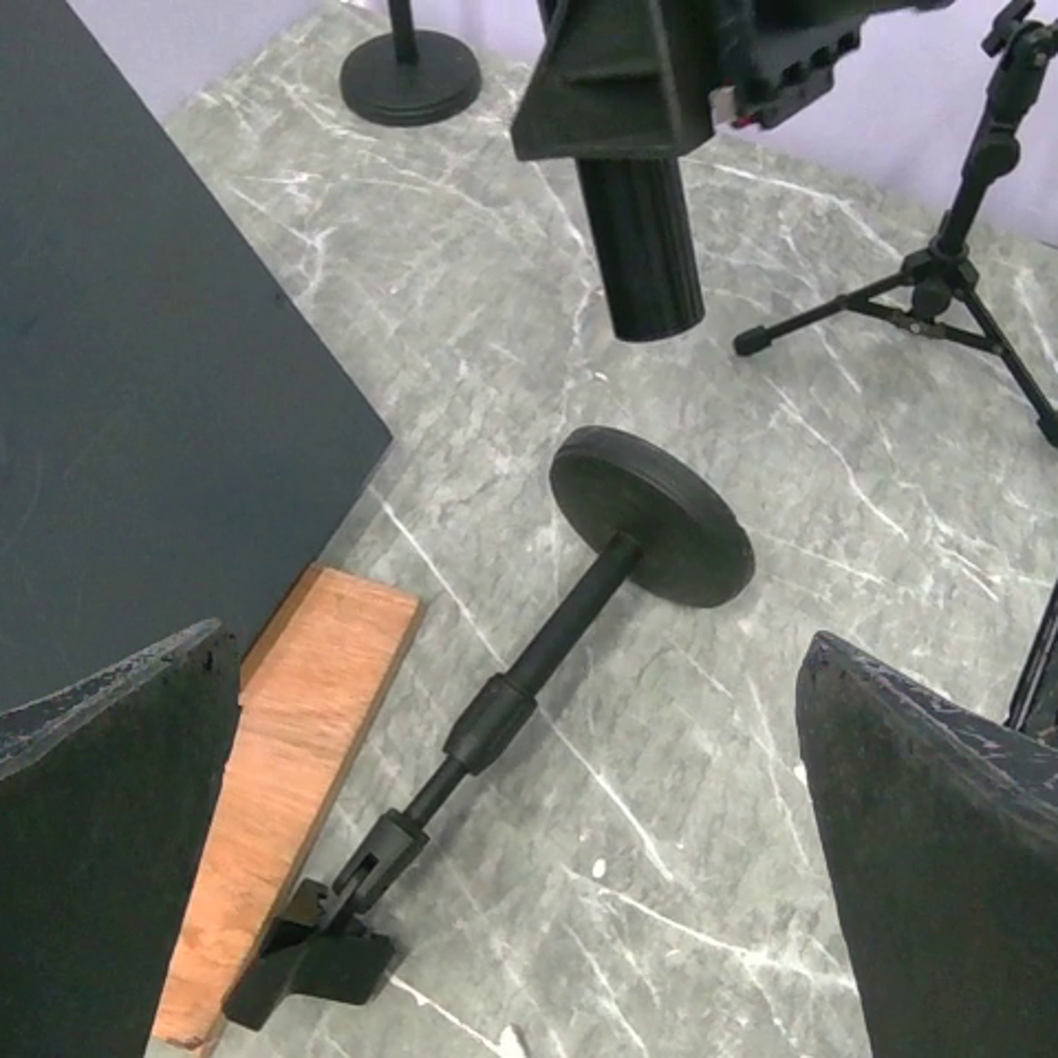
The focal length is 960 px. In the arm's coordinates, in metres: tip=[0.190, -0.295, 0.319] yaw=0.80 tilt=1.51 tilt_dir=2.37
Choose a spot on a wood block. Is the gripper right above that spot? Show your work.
Wood block: pixel (296, 739)
Spot straight below the gripper: (544, 1000)
Error right in the image ≈ -0.118 m
Error up in the image ≈ 0.107 m
Image right, in the arm's axes = (cos(yaw), sin(yaw)) = (cos(0.80), sin(0.80)) = (0.697, 0.717)
Image up, in the arm's axes = (-sin(yaw), cos(yaw)) = (-0.717, 0.697)
Move = error right × image right + error up × image up = -0.118 × (0.697, 0.717) + 0.107 × (-0.717, 0.697) = (-0.159, -0.010) m
New position = tip + move = (0.190, -0.295) + (-0.159, -0.010) = (0.031, -0.305) m
Distance to move = √((-0.159)² + (-0.010)²) = 0.159 m
Lined up (within 0.02 m)? 0.159 ≥ 0.02, so no
